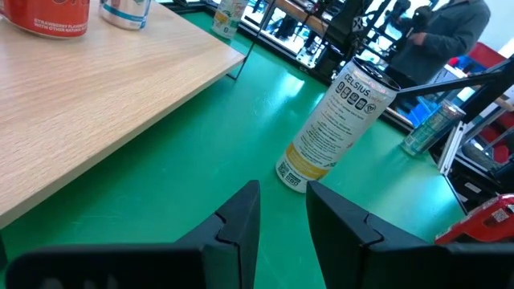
As seen in the photo, from the gripper the silver can at pixel x=124, y=12 is off to the left.
Direction to move the gripper sideways, away from the red can at pixel x=54, y=18: right.
